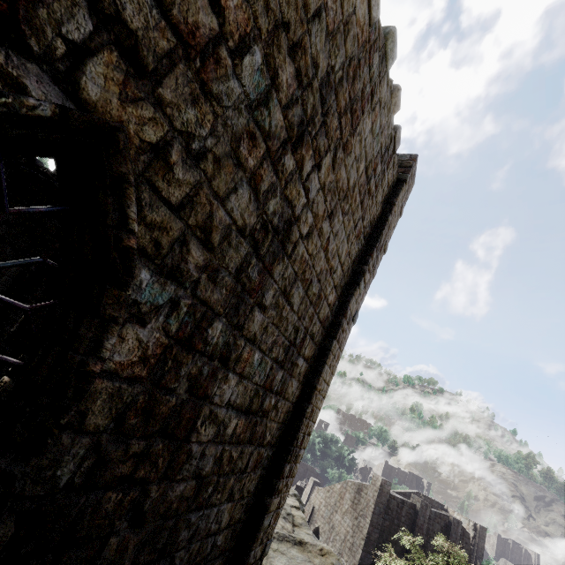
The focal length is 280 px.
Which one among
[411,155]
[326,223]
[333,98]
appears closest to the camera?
[333,98]

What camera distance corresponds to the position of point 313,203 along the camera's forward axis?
4.80m

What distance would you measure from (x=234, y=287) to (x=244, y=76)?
2.21 metres

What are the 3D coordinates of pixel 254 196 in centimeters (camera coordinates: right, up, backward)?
(-34, 104, -340)

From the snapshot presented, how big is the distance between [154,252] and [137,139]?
86 centimetres

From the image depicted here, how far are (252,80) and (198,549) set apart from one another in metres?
6.41

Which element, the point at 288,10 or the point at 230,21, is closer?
the point at 230,21

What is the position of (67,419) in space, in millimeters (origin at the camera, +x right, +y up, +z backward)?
(-1642, -1049, -2158)

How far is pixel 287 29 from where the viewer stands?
120 inches

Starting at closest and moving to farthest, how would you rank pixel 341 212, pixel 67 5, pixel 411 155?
1. pixel 67 5
2. pixel 341 212
3. pixel 411 155

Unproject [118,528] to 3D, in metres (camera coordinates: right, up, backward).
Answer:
(-1.66, -2.50, -2.87)

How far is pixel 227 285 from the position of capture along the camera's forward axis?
3387 millimetres

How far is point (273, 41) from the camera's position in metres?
2.93

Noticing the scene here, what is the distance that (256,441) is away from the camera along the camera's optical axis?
5242 mm

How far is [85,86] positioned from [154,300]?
160 centimetres

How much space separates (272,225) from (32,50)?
2.72 m

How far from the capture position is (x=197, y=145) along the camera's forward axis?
2506mm

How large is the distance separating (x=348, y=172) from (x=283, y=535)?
1066cm

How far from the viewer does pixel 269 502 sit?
5.89 metres

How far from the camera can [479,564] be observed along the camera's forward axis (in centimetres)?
3309

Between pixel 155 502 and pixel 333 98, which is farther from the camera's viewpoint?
pixel 333 98

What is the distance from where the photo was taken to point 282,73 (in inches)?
126

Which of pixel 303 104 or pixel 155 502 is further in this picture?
pixel 303 104
